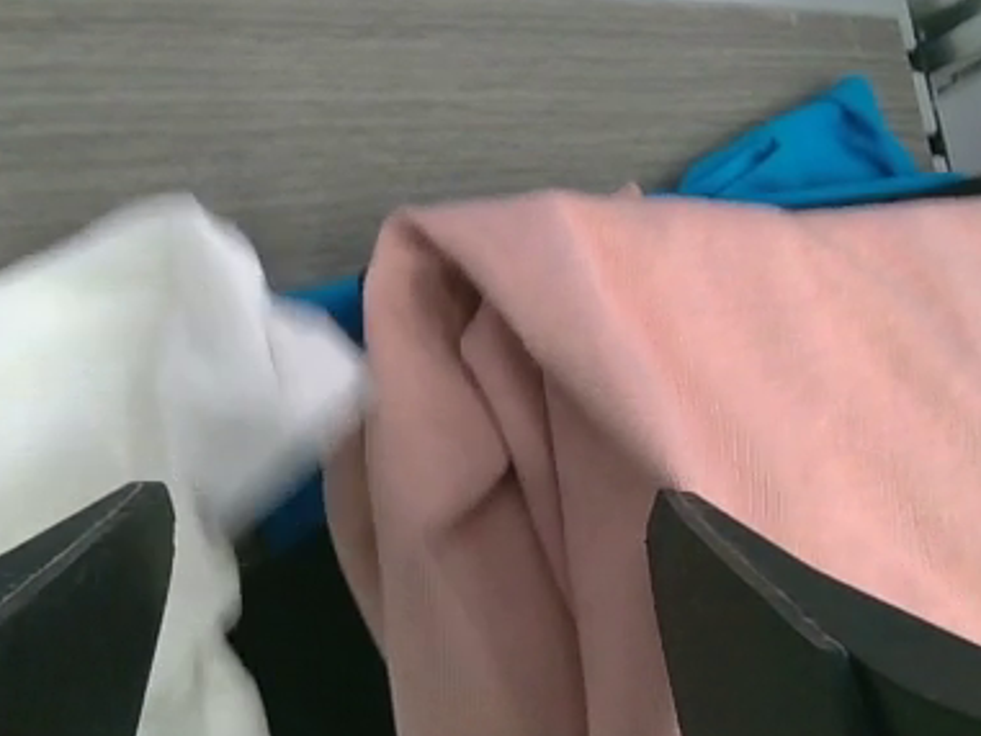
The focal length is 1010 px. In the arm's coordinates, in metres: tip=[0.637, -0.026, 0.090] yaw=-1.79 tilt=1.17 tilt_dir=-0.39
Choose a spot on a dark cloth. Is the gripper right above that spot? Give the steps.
Dark cloth: pixel (302, 642)
Where the gripper would land: (380, 528)
Error right in the picture ≈ -0.006 m
Error up in the picture ≈ -0.017 m
Picture right, in the arm's axes = (cos(yaw), sin(yaw)) = (cos(-1.79), sin(-1.79)) = (-0.217, -0.976)
Picture up, in the arm's axes = (-sin(yaw), cos(yaw)) = (0.976, -0.217)
Move = error right × picture right + error up × picture up = -0.006 × (-0.217, -0.976) + (-0.017) × (0.976, -0.217) = (-0.015, 0.010) m
Goal = tip + move = (0.637, -0.026) + (-0.015, 0.010) = (0.622, -0.016) m
Length of the move = √((-0.015)² + 0.010²) = 0.018 m
Lined up (within 0.02 m)? 0.018 < 0.02, so yes
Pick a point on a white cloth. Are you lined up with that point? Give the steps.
White cloth: pixel (130, 353)
Where the gripper would land: (380, 528)
Error right in the picture ≈ -0.038 m
Error up in the picture ≈ 0.032 m
Picture right, in the arm's axes = (cos(yaw), sin(yaw)) = (cos(-1.79), sin(-1.79)) = (-0.217, -0.976)
Picture up, in the arm's axes = (-sin(yaw), cos(yaw)) = (0.976, -0.217)
Move = error right × picture right + error up × picture up = -0.038 × (-0.217, -0.976) + 0.032 × (0.976, -0.217) = (0.039, 0.030) m
Goal = tip + move = (0.637, -0.026) + (0.039, 0.030) = (0.676, 0.004) m
Length of the move = √(0.039² + 0.030²) = 0.049 m
Lined up (within 0.02 m)? 0.049 ≥ 0.02, so no
